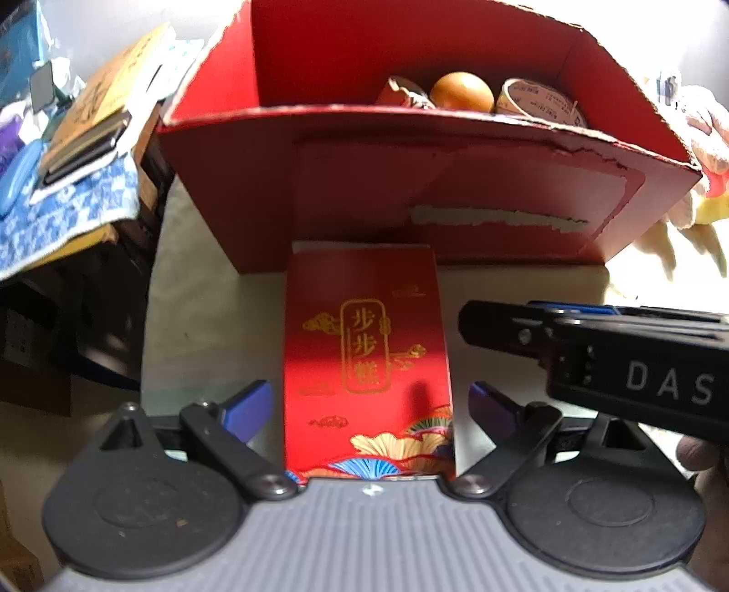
Operator: What depth would a depth sensor at the camera report for the point at (x=532, y=131) in cm?
Robot: Approx. 12.0 cm
Operator: Quick one: depth of the point at (x=506, y=211) in cm?
Robot: Approx. 17.9 cm
Operator: So how far is the point at (x=177, y=237) from the point at (x=530, y=260) in cm?
Robot: Approx. 26.6 cm
Operator: How far off is the point at (x=530, y=260) from whoever took this picture in cm?
Robot: Approx. 23.8 cm
Operator: Next: depth of the point at (x=459, y=380) minus depth of the point at (x=311, y=294). In cm, please.
Robot: Approx. 3.5 cm
Operator: What distance separates the point at (x=177, y=237) from the camera in cm?
Robot: Approx. 23.7 cm
